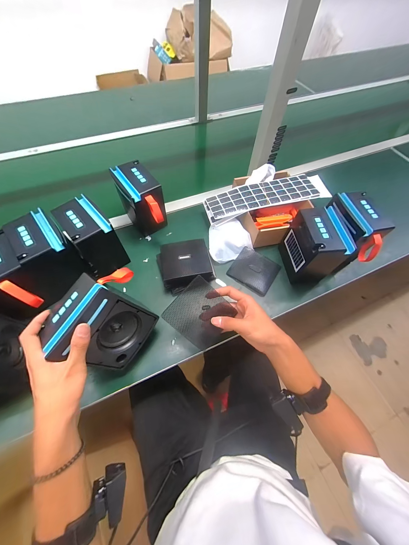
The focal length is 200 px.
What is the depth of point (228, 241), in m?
0.509
